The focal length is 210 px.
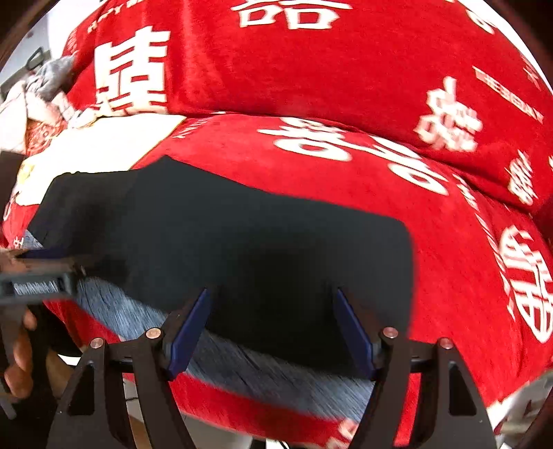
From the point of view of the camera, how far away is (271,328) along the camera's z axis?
0.132 meters

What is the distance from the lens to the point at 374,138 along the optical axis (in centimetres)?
37.0

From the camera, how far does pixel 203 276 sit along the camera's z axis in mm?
153

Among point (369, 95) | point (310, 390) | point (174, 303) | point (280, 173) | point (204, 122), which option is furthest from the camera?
point (204, 122)

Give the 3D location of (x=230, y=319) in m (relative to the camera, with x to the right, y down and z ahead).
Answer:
(-0.028, 0.057, 0.136)

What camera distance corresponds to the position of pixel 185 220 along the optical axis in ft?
0.587

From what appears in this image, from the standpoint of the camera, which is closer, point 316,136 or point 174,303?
point 174,303

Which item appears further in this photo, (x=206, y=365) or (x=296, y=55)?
(x=296, y=55)

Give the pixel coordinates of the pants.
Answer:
[259,241]

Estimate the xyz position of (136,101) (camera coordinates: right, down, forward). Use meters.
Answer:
(-0.382, -0.374, 0.420)

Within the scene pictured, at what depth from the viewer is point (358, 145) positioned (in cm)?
34.4

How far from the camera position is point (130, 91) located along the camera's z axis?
393 mm

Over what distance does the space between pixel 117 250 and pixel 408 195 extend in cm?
35.9

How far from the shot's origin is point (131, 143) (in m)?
0.348

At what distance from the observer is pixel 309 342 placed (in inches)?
4.98

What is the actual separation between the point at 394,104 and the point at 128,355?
19.32 inches

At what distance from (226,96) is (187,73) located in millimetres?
126

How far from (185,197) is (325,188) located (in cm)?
15.9
